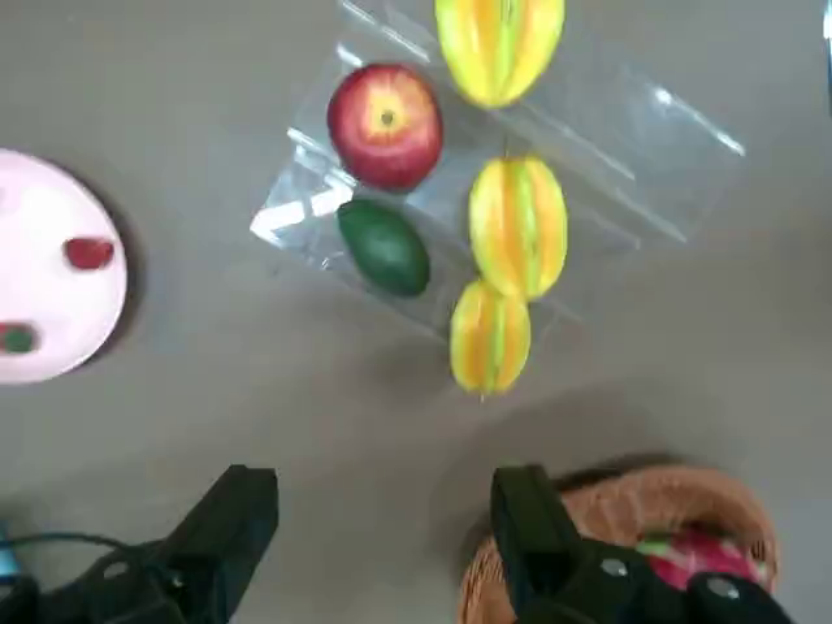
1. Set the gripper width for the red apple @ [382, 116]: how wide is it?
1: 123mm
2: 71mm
2
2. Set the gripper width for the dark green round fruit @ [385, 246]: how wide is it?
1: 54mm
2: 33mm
1
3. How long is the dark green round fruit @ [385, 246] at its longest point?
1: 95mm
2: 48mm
1
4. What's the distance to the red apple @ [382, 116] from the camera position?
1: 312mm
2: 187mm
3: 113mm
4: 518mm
1
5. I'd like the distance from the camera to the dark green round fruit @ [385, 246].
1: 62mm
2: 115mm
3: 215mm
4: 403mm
4
